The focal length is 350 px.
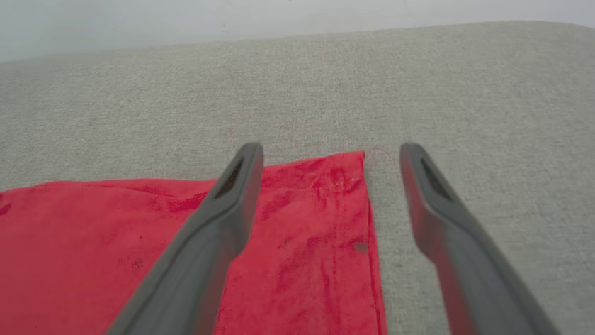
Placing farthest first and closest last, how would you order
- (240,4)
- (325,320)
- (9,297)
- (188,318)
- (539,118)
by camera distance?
(240,4) → (539,118) → (9,297) → (325,320) → (188,318)

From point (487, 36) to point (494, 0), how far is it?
211mm

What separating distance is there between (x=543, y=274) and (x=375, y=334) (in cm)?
8.6

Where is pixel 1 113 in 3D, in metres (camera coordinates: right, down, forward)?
(-0.251, -0.046, 0.304)

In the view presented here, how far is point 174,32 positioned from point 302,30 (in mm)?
194

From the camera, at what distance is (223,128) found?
0.252 metres

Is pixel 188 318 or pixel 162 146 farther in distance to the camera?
pixel 162 146

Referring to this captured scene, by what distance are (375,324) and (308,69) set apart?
0.212m

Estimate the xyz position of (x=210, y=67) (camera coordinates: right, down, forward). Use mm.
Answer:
(-81, -94, 322)

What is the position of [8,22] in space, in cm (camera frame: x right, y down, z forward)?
(-43.8, -21.9, 52.7)

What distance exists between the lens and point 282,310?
6.36 inches

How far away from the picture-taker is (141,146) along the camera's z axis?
0.249 meters

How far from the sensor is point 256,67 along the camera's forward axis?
0.313 m

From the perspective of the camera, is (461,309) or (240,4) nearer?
(461,309)

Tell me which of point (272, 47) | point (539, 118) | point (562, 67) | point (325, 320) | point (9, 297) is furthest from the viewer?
point (272, 47)

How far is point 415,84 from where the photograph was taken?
0.263m

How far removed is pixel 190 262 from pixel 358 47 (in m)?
0.294

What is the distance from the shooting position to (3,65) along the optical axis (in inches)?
15.67

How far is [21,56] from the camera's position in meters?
0.569

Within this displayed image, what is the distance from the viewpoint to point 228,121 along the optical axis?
10.11 inches

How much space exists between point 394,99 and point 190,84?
173 mm

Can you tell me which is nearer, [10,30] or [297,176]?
[297,176]

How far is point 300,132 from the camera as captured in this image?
239 mm
